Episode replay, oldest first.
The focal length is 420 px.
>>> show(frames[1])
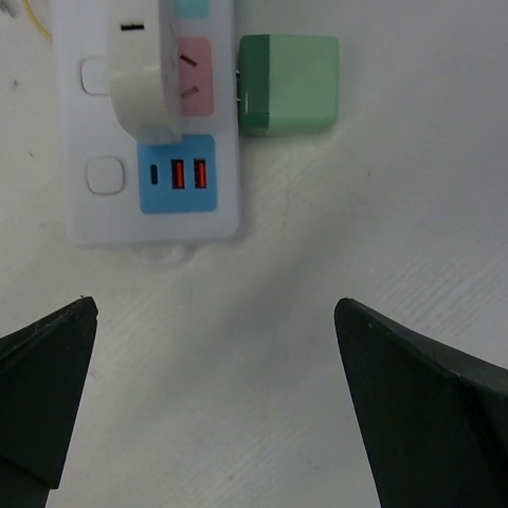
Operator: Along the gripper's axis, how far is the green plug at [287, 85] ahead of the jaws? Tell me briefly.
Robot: Roughly 0.094 m.
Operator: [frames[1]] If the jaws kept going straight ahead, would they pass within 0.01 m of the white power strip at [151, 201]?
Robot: no
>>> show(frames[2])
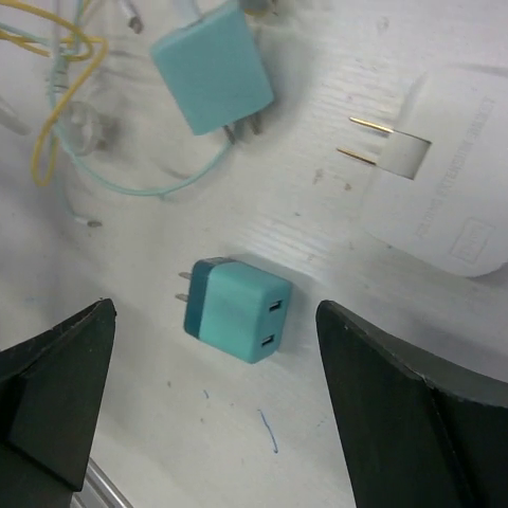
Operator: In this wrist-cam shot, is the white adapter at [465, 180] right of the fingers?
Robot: yes
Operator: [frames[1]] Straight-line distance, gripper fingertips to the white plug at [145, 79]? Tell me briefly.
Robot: Around 0.079 m to the white plug at [145, 79].
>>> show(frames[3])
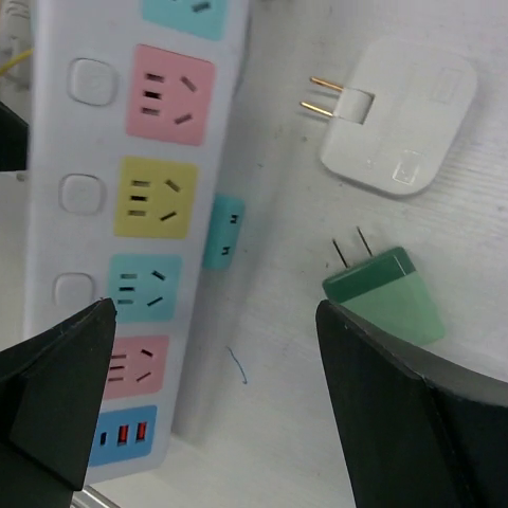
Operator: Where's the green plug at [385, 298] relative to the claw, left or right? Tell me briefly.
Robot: Looks like right.
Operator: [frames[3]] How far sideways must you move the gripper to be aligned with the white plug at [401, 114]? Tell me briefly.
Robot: It comes to 0.084 m to the right.
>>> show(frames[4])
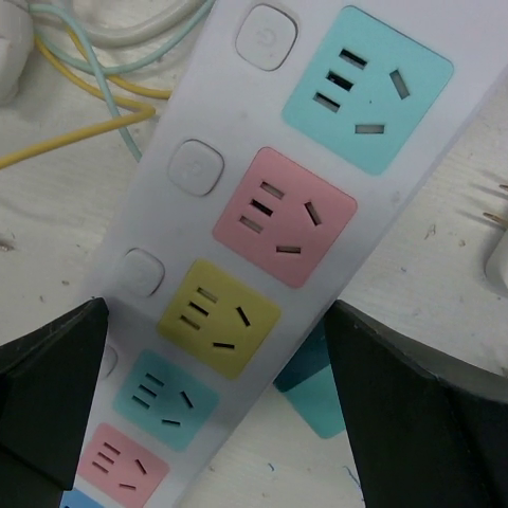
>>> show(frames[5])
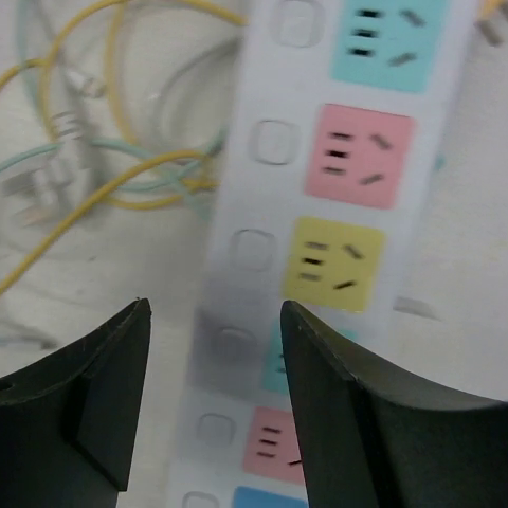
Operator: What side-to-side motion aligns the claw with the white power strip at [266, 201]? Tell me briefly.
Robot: Should be 0.019 m to the right.
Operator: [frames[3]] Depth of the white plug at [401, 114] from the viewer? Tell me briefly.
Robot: Approximately 0.188 m.
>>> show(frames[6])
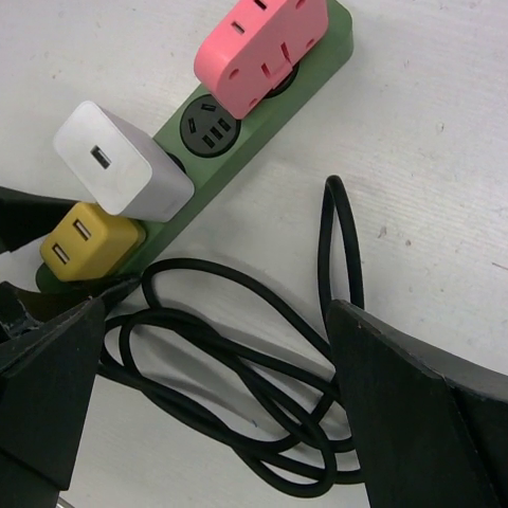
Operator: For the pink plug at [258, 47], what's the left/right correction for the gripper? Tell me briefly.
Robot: That's 0.018 m to the right.
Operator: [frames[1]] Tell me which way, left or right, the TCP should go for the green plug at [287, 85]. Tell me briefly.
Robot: Right!
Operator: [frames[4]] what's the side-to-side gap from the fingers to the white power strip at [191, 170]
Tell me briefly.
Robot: 0.007 m to the left, roughly.
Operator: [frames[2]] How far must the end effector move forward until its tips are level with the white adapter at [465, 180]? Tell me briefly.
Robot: Approx. 0.028 m.
